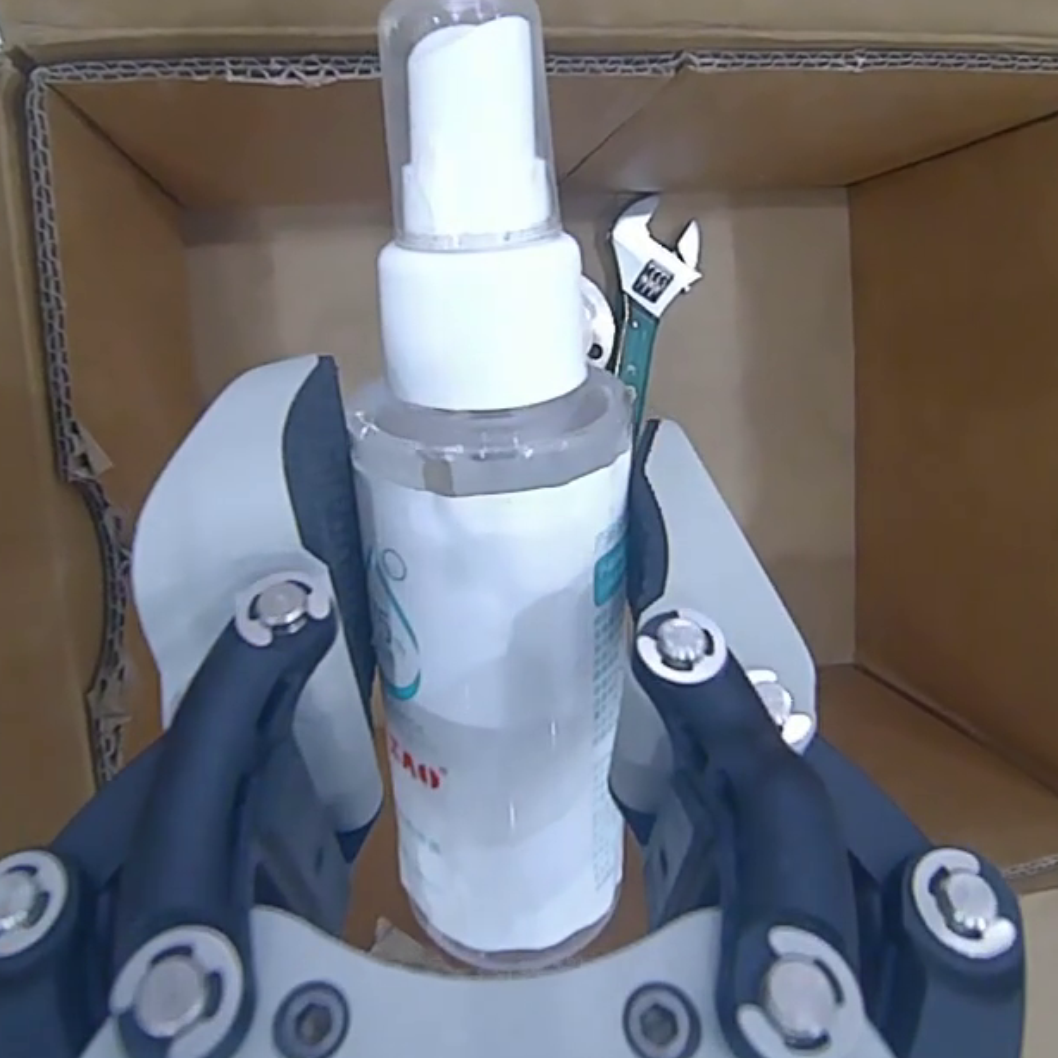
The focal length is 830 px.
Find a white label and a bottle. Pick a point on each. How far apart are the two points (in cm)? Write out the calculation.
White label: pixel (498, 597), depth ≈ 10.6 cm
Bottle: pixel (491, 445), depth ≈ 9.8 cm
Gap across the image ≈ 1.9 cm
Depth gap = 10.6 - 9.8 = 0.8 cm
Straight-line distance = sqrt(gap across the image^2 + depth gap^2) = sqrt(1.9^2 + 0.8^2) = 2.1 cm
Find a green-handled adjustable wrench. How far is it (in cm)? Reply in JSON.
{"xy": [652, 267], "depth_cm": 34.7}
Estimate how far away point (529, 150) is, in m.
0.10
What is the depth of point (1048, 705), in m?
0.28
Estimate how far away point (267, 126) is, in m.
0.22
